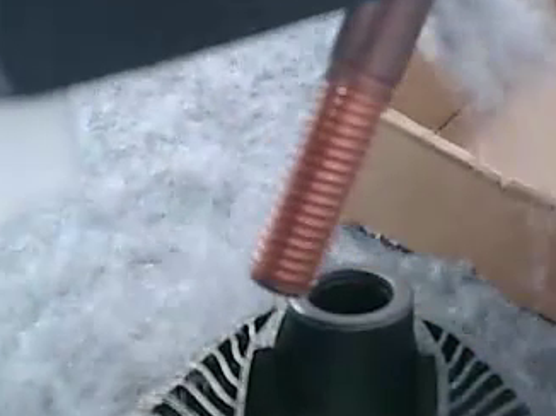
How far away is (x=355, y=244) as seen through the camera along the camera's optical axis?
20.8cm

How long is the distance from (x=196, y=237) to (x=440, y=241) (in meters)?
0.07

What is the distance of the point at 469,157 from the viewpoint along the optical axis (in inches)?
6.81

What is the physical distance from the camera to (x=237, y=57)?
0.948 ft

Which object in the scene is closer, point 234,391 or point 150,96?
point 234,391

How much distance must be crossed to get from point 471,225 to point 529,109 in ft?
0.30

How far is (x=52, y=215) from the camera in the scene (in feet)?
0.73

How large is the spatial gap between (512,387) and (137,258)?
0.13 meters

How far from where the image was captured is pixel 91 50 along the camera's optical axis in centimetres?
4.7

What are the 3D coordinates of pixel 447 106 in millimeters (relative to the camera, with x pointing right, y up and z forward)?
(55, 33, 246)

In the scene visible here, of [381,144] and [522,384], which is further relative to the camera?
[381,144]

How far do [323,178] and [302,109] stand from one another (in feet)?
0.56

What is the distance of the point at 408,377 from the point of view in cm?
11.3

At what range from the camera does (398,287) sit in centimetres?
11.4

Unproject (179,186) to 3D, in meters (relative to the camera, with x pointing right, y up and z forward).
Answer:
(-0.028, 0.006, 0.229)

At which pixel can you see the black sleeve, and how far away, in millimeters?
(348,410), 111 millimeters

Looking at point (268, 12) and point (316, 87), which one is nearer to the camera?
point (268, 12)

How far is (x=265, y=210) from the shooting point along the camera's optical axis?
0.728ft
